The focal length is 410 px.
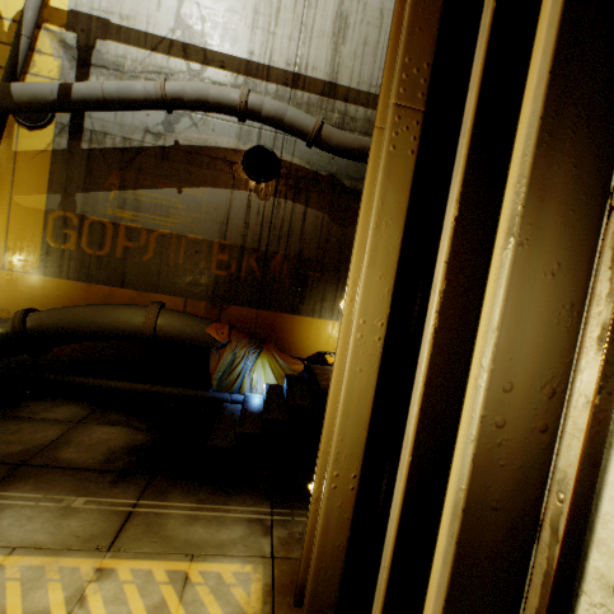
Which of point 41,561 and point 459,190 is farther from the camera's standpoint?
point 41,561

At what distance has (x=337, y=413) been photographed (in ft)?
9.42

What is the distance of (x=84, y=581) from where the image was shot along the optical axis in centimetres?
345

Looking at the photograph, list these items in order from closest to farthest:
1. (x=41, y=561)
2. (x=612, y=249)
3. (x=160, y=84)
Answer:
(x=612, y=249), (x=41, y=561), (x=160, y=84)

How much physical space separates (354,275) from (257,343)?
586 cm

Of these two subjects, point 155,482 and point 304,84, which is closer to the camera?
point 155,482

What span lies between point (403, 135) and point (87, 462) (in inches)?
213

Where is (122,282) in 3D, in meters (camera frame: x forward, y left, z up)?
(9.49, 4.03, 0.51)

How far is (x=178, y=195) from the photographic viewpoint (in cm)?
948

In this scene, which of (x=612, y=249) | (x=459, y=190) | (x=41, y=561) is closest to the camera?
(x=612, y=249)

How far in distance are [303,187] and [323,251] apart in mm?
1536

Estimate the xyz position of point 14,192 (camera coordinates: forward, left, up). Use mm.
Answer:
(9213, 6023, 2356)

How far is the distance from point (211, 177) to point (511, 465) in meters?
9.45

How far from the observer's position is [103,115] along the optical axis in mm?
9250

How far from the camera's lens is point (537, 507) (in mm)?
1091

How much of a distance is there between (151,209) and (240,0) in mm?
4939

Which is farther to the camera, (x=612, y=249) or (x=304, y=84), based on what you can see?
(x=304, y=84)

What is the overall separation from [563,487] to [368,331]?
193 cm

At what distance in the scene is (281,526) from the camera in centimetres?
450

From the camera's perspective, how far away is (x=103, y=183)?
934 centimetres

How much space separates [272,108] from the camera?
8.33 metres

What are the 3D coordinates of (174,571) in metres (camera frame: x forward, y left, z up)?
(3.66, 1.16, -2.36)

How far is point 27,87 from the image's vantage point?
7991 millimetres
